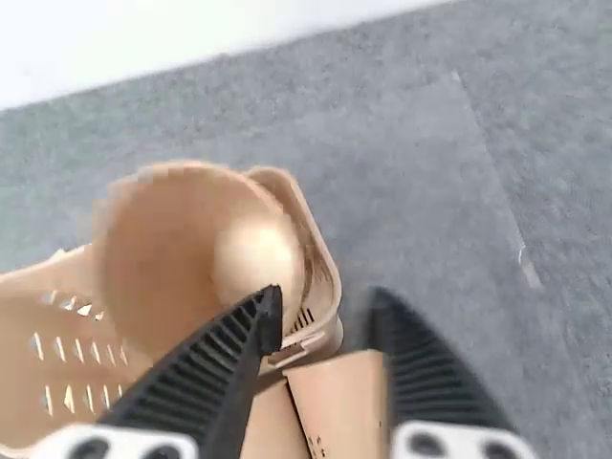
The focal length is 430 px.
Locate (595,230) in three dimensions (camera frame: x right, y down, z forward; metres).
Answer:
(0.215, 0.005, 0.318)

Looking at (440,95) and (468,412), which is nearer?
(468,412)

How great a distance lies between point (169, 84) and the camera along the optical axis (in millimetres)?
411

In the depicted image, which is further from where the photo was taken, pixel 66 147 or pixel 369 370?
pixel 66 147

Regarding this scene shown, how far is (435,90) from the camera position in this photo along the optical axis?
1.221 ft

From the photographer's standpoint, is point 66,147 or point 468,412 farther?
point 66,147

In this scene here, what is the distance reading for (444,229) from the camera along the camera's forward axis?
13.06 inches

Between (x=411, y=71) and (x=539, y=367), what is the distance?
0.835 ft

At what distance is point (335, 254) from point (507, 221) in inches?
5.17

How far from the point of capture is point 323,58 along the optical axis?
0.397 meters

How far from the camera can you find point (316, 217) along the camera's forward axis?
34.7 cm

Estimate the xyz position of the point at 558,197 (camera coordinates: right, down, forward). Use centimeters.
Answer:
(19.5, -2.0, 32.9)

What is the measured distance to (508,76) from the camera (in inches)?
14.49

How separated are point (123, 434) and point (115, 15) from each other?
0.351m

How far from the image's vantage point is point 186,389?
89 mm

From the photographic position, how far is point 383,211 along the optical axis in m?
0.343

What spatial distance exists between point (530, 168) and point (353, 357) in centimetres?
21.3

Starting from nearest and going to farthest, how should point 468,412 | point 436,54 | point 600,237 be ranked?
point 468,412
point 600,237
point 436,54

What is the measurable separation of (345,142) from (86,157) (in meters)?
0.234

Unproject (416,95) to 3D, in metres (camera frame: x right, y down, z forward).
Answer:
(0.099, -0.110, 0.373)

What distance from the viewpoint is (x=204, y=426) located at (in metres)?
0.081

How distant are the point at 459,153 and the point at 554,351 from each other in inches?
6.28

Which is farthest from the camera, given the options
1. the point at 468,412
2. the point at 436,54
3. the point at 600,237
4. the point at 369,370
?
the point at 436,54
